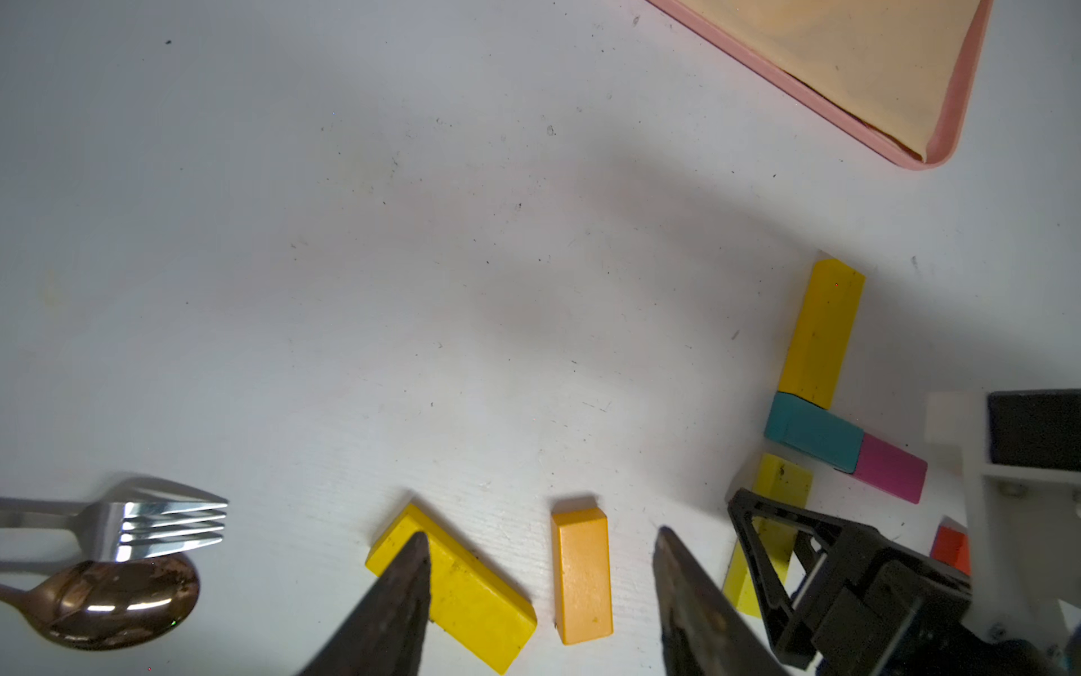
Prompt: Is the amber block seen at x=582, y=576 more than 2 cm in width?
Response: yes

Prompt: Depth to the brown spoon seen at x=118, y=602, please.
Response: 16.8 cm

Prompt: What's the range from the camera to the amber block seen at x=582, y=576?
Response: 20.4 cm

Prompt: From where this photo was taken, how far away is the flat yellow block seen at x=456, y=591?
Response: 18.9 cm

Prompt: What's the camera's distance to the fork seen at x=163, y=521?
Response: 17.3 cm

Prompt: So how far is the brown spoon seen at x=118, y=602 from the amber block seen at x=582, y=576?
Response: 21.4 cm

